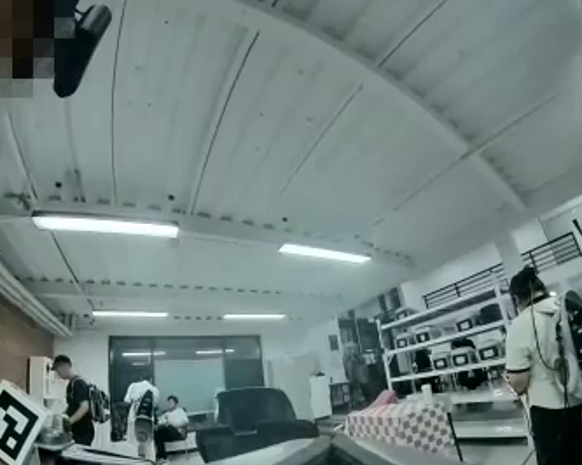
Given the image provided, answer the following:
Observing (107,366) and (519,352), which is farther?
(107,366)

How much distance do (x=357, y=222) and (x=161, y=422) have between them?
4.53 metres

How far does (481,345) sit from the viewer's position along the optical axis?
2.37 m

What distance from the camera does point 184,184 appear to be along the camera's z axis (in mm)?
2301

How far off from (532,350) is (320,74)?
74.94 inches

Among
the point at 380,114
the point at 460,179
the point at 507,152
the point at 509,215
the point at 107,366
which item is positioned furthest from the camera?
the point at 107,366

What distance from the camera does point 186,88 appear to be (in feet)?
5.29

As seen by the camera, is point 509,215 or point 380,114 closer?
point 380,114

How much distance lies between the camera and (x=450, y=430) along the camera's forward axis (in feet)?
5.31

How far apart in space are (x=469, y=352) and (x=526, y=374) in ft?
7.11

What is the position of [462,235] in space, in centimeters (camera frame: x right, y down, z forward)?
(241.1, -7.1, 333.0)

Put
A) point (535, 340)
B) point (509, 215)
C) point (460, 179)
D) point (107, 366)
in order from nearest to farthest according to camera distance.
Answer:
point (535, 340) → point (460, 179) → point (509, 215) → point (107, 366)

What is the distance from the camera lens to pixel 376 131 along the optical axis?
2.00 metres

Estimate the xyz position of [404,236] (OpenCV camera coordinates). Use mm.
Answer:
(1518, 12, 3388)

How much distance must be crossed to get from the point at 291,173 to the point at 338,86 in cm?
84.2

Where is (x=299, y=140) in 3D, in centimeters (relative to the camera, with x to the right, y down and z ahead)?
(5.6, -70.0, 205.7)

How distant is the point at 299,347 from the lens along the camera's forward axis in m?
4.95

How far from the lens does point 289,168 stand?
2.30 meters

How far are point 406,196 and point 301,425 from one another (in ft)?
8.15

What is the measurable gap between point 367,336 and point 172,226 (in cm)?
418.9

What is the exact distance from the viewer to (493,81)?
1.52 m

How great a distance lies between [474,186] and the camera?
8.262 feet
